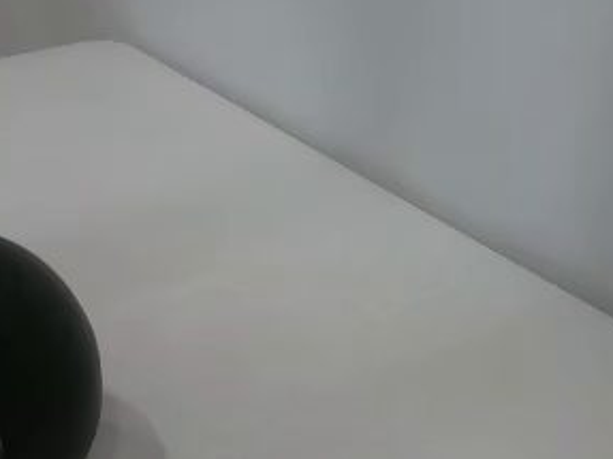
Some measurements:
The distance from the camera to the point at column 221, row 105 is 71.3 centimetres.
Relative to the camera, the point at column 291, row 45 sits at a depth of 64.7 centimetres.
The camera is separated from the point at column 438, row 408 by 45.9 centimetres.
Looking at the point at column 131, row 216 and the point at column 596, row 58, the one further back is the point at column 131, row 216.
